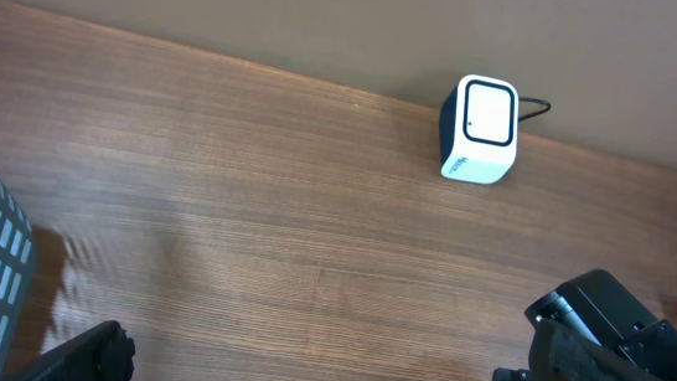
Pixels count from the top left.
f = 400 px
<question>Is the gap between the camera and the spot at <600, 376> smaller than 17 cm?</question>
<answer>yes</answer>
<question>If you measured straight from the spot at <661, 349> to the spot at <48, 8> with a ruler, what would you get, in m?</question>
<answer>Looks like 0.753 m.</answer>
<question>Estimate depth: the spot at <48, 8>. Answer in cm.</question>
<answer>I'd estimate 54.0 cm.</answer>
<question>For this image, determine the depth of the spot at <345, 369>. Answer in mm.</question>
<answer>It's roughly 418 mm from the lens.</answer>
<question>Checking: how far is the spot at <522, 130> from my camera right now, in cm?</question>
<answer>Somewhere near 65.5 cm.</answer>
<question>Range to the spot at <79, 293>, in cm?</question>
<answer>The spot at <79, 293> sits about 39.3 cm away.</answer>
